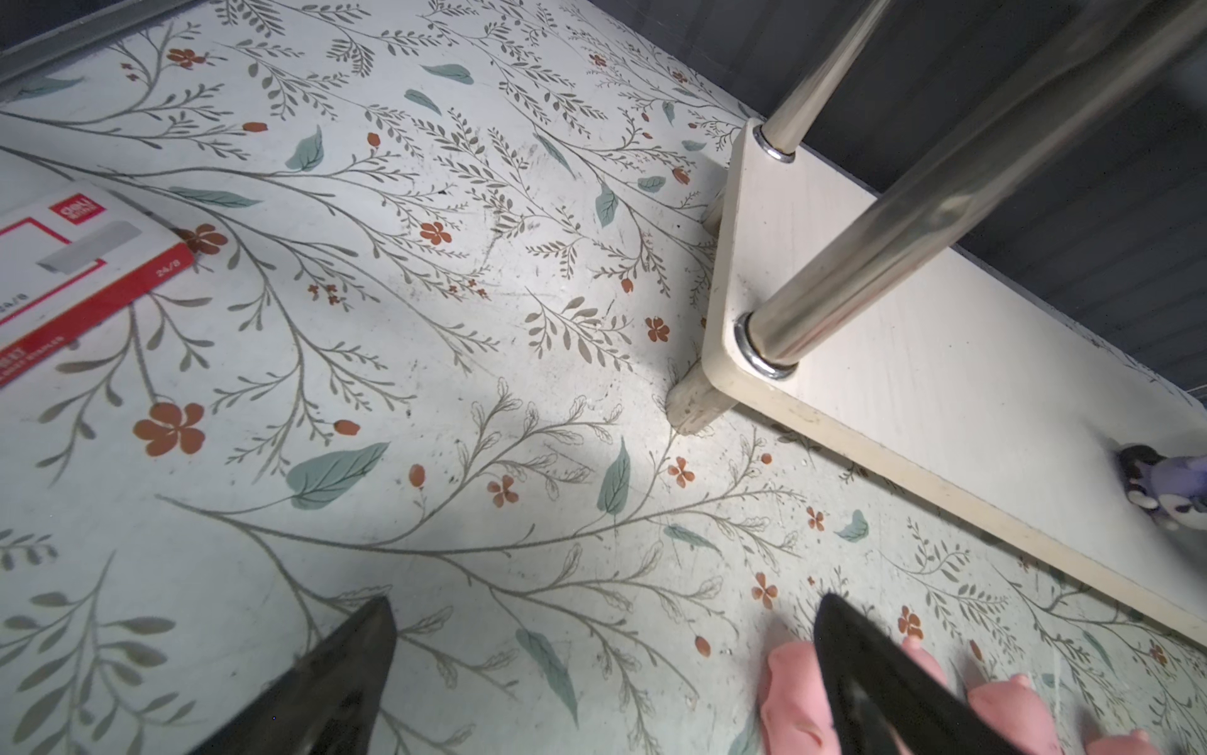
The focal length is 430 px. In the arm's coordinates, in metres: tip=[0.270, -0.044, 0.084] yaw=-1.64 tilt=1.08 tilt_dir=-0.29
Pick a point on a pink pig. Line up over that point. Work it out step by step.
Pink pig: pixel (1008, 703)
Where the gripper would land: (524, 641)
Gap right in the image ≈ 0.228 m
Gap up in the image ≈ -0.024 m
Image right, in the arm's axes = (cos(yaw), sin(yaw)) = (cos(-1.64), sin(-1.64)) = (-0.069, -0.998)
Image up, in the arm's axes = (-sin(yaw), cos(yaw)) = (0.998, -0.069)
Move = gap right × image right + gap up × image up = 0.228 × (-0.069, -0.998) + (-0.024) × (0.998, -0.069) = (-0.040, -0.226) m
New position = tip + move = (0.270, -0.044) + (-0.040, -0.226) = (0.230, -0.270) m
Distance to move = √((-0.040)² + (-0.226)²) = 0.230 m
Lined up before the move (within 0.02 m)? 0.230 ≥ 0.02, so no
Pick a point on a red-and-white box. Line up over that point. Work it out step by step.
Red-and-white box: pixel (123, 258)
Where the gripper would land: (524, 641)
Gap right in the image ≈ -0.152 m
Gap up in the image ≈ 0.105 m
Image right, in the arm's axes = (cos(yaw), sin(yaw)) = (cos(-1.64), sin(-1.64)) = (-0.069, -0.998)
Image up, in the arm's axes = (-sin(yaw), cos(yaw)) = (0.998, -0.069)
Move = gap right × image right + gap up × image up = -0.152 × (-0.069, -0.998) + 0.105 × (0.998, -0.069) = (0.115, 0.144) m
New position = tip + move = (0.270, -0.044) + (0.115, 0.144) = (0.385, 0.100) m
Distance to move = √(0.115² + 0.144²) = 0.184 m
Lined up before the move (within 0.02 m)? 0.184 ≥ 0.02, so no
